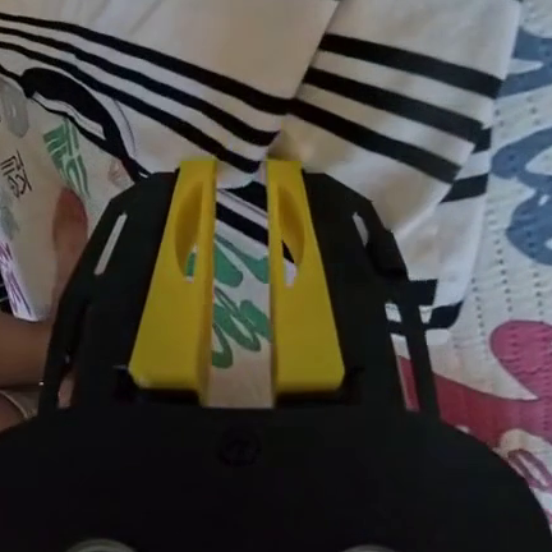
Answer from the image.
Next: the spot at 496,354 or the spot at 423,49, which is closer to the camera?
spot at 423,49

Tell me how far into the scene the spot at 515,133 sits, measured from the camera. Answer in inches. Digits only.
4.3

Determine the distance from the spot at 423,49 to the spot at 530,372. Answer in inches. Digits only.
5.7

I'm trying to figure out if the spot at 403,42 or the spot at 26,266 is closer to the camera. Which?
spot at 403,42

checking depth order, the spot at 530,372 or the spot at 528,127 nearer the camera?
spot at 528,127

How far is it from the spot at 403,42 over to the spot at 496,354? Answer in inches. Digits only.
5.4

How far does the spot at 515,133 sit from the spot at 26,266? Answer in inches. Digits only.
23.2

